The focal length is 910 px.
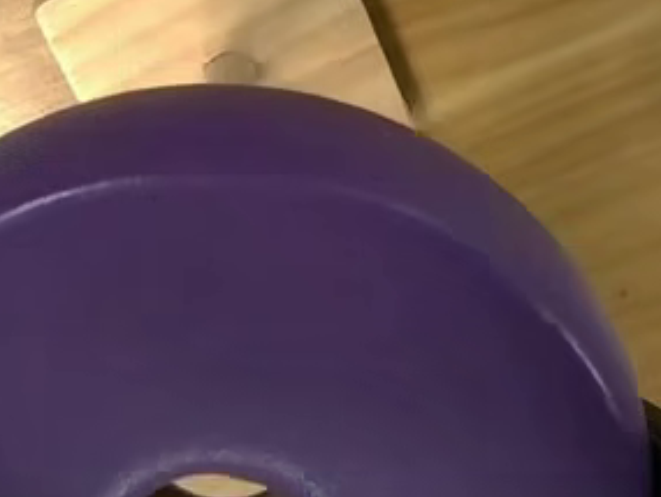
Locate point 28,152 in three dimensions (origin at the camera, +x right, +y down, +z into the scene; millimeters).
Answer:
(-24, -8, 70)

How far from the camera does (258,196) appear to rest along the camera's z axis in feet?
0.22

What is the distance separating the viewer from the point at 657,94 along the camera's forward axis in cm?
29.3

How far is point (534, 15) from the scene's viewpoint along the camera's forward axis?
0.28m

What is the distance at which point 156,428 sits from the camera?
73mm

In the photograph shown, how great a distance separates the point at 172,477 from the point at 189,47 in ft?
0.62

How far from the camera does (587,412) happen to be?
0.253 feet

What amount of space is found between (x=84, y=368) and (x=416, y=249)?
0.03m

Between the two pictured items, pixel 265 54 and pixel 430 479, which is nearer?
pixel 430 479

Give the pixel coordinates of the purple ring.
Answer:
[216, 193]

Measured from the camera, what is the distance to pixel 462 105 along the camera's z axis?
0.28m

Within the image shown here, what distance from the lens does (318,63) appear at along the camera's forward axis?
0.837 feet

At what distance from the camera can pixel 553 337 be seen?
7.5 centimetres

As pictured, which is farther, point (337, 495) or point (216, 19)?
point (216, 19)

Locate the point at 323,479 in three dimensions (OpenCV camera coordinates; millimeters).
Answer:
(-1, 18, 77)

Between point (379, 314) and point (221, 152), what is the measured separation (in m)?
0.02

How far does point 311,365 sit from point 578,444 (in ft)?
0.07

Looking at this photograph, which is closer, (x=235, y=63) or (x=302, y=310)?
(x=302, y=310)
